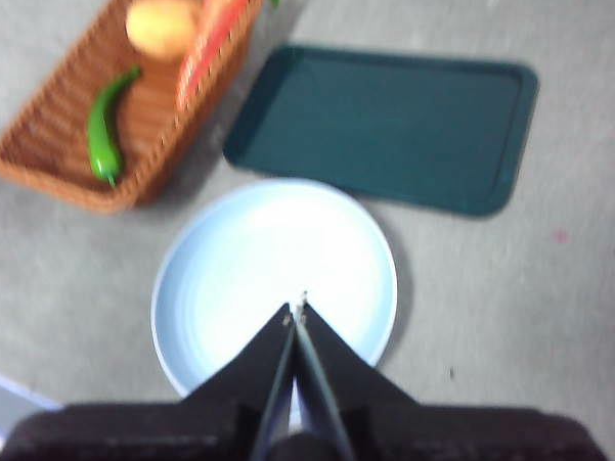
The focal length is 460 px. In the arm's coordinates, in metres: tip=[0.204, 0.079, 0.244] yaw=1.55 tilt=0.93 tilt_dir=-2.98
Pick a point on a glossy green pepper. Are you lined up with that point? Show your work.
Glossy green pepper: pixel (106, 160)
Spot straight below the gripper: (368, 438)
Offset right in the image ≈ -0.228 m
Offset up in the image ≈ 0.240 m
Image right, in the arm's axes = (cos(yaw), sin(yaw)) = (cos(1.55), sin(1.55)) = (0.021, 1.000)
Image up, in the arm's axes = (-sin(yaw), cos(yaw)) = (-1.000, 0.021)
Move = offset right × image right + offset up × image up = -0.228 × (0.021, 1.000) + 0.240 × (-1.000, 0.021) = (-0.245, -0.223) m
New position = tip + move = (0.204, 0.079) + (-0.245, -0.223) = (-0.041, -0.144) m
Distance to move = √((-0.245)² + (-0.223)²) = 0.331 m
Lined up (within 0.02 m)? 0.331 ≥ 0.02, so no
